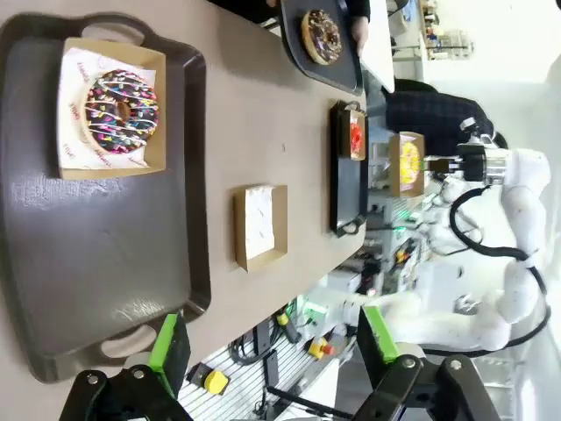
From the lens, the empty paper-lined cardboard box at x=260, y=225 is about 0.6 m away.
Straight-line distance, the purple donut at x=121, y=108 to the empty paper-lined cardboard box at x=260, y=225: 0.4 m.
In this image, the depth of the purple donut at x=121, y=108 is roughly 0.3 m.
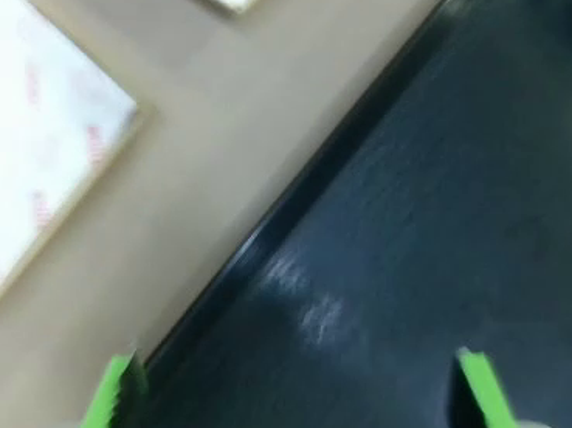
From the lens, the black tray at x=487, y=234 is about 0.3 m away.
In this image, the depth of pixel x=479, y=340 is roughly 0.3 m.
